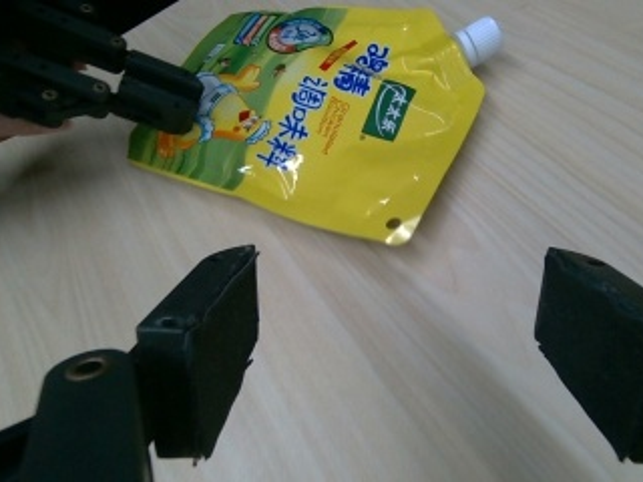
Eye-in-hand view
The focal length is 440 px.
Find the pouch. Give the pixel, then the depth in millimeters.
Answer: <332, 111>, 237 mm
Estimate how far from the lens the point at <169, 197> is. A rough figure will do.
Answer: 268 mm
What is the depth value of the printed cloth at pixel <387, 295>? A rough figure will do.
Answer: printed cloth not visible
